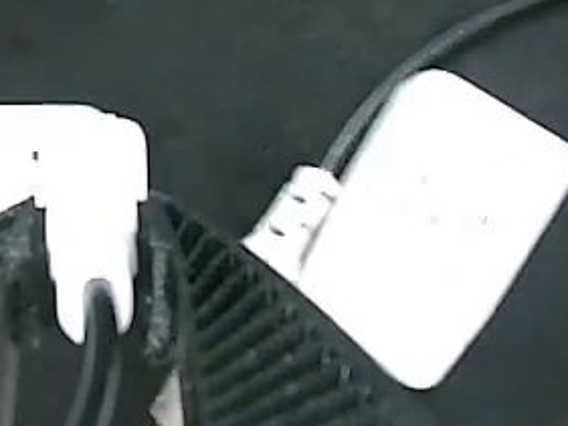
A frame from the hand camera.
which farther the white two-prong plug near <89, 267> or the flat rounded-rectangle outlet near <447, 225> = flat rounded-rectangle outlet
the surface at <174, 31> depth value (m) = 0.17
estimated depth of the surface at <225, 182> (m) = 0.18
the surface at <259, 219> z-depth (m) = 0.18
